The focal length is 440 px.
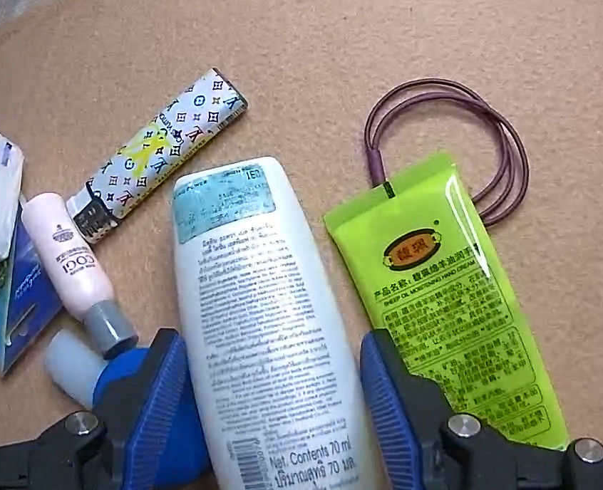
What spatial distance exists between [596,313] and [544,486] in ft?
0.24

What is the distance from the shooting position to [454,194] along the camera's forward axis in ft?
0.41

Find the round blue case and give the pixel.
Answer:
(174, 451)

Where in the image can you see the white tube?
(270,345)

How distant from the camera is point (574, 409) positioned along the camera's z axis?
11.4 centimetres

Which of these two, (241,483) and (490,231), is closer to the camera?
(241,483)

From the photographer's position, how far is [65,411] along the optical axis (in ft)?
0.51

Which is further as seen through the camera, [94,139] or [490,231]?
[94,139]

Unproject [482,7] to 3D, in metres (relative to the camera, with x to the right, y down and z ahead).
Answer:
(0.073, -0.091, 0.143)

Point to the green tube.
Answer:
(446, 294)

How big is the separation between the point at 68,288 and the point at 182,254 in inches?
2.05

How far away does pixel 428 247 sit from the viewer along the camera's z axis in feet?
0.41

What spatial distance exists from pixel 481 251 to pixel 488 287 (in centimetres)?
1.0

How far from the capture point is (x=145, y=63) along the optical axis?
17.5 cm

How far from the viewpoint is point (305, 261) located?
0.406 ft

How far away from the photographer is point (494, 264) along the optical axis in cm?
11.7

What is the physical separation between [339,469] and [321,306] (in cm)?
4.5

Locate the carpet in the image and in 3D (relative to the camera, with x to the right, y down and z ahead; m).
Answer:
(555, 51), at (0.097, -0.071, 0.134)

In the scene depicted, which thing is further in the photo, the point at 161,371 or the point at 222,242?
the point at 222,242

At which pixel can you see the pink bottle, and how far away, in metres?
(65, 259), 0.145 metres

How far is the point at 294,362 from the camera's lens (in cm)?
11.1

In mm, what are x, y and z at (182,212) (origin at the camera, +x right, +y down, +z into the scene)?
(-36, -10, 131)
